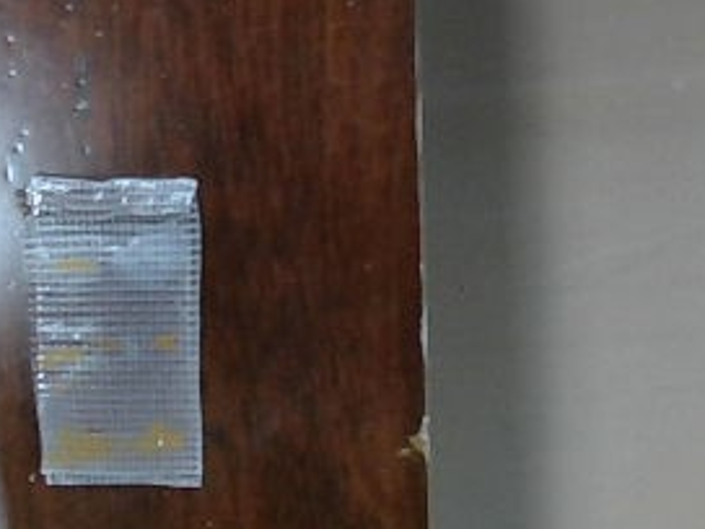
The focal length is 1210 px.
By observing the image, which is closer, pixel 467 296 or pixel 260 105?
pixel 260 105

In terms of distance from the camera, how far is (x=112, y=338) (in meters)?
0.22

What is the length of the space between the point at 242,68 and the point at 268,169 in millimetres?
19

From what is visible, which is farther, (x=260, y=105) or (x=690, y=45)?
(x=690, y=45)

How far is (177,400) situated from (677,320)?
274 mm

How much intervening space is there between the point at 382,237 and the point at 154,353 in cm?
4.7

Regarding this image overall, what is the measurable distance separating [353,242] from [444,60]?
0.703 ft

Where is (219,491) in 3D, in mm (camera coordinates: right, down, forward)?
(-26, 44, 231)

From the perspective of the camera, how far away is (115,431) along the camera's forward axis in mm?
226

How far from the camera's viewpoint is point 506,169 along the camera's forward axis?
0.43 meters

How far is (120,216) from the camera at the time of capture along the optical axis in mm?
216

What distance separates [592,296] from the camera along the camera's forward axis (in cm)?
45.0

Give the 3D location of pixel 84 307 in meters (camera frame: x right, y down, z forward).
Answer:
(-0.049, 0.008, 0.220)

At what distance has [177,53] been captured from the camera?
0.21 meters

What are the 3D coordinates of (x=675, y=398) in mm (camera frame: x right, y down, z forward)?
(118, 49, 464)

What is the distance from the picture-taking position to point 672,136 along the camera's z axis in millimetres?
437

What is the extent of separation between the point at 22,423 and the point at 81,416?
0.01m

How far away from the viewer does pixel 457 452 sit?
46.2 centimetres

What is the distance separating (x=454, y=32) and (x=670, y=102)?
7.9 cm

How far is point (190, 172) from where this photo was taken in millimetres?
216
